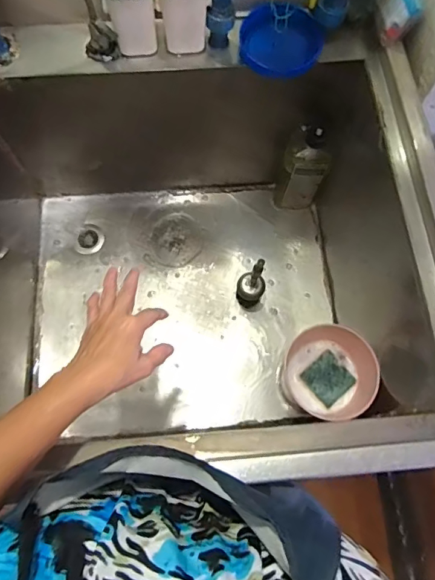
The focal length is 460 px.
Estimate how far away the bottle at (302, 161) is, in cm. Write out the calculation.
Endpoints: (318, 124), (292, 210)
Real size ≈ 18.3 cm
Apparent size = √((318 - 292)² + (210 - 124)²) = 90 px
Depth = focal length · real size / apparent size = 460 · 18.3 / 90 = 93.5 cm
